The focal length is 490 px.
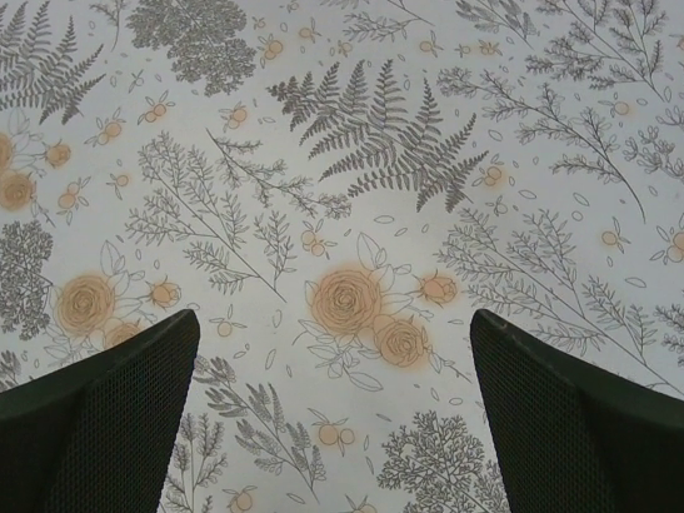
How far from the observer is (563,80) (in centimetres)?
32.4

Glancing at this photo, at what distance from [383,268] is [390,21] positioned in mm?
183

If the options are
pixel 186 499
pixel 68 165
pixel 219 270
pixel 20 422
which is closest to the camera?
pixel 20 422

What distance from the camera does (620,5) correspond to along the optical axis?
0.336m

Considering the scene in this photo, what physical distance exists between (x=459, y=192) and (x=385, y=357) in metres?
0.113

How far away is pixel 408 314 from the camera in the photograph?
0.961ft

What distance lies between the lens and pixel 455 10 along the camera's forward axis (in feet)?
1.144

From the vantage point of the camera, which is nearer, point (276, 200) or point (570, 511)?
point (570, 511)

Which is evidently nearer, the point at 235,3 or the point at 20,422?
the point at 20,422

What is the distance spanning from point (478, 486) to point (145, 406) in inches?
8.43

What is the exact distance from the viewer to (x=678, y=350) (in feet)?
0.890

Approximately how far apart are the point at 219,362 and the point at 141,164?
0.151 m

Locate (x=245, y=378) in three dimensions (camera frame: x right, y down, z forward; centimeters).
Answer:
(-5.8, 7.3, 29.2)

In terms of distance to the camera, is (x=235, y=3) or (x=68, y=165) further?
(x=235, y=3)

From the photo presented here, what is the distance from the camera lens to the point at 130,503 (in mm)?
102

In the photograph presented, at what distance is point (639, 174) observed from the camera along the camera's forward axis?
0.301 metres

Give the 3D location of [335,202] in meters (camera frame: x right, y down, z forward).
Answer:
(-0.004, -0.035, 0.317)

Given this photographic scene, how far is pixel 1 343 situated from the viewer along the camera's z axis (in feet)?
1.035

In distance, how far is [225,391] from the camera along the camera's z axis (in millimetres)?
292

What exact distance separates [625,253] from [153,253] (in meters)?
0.294

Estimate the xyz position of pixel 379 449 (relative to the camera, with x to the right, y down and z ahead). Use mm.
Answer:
(21, 108, 274)

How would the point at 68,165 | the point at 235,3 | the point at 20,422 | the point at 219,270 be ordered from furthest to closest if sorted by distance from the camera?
the point at 235,3 → the point at 68,165 → the point at 219,270 → the point at 20,422

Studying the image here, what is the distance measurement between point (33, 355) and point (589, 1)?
0.442m
